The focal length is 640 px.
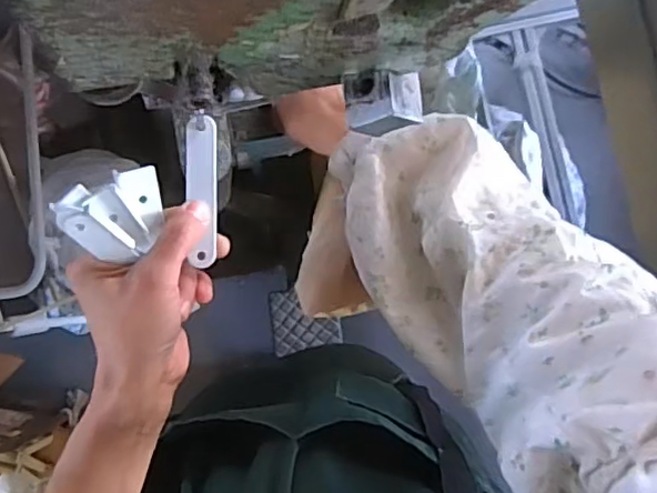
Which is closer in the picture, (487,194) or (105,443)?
(105,443)

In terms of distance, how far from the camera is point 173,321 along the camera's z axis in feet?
1.120

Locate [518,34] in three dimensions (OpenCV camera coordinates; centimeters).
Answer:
(35.5, -41.6, 140.3)

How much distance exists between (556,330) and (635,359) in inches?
1.72

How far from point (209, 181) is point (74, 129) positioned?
43.46 inches

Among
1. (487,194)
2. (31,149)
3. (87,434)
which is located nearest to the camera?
(87,434)

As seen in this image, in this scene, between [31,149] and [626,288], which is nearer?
[626,288]

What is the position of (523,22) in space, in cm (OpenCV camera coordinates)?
(36.6, -44.4, 141.8)

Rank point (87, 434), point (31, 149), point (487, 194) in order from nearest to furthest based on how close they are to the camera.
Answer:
point (87, 434), point (487, 194), point (31, 149)

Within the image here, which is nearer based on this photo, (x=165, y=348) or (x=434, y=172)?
(x=165, y=348)

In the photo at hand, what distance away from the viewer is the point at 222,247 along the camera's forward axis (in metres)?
0.371

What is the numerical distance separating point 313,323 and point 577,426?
0.999m

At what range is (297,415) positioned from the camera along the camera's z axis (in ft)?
1.632

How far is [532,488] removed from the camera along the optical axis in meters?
0.312

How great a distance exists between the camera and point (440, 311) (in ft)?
1.360

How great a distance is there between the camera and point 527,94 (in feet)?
4.636

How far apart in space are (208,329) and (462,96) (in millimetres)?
697

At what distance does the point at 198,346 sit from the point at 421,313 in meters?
1.018

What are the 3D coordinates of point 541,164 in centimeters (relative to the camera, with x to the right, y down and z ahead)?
(38.9, -15.4, 136.7)

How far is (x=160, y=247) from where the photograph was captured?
13.28 inches

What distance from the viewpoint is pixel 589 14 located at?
85.7 centimetres

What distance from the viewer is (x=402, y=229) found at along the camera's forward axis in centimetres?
42.5

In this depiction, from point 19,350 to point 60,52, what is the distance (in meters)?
1.089
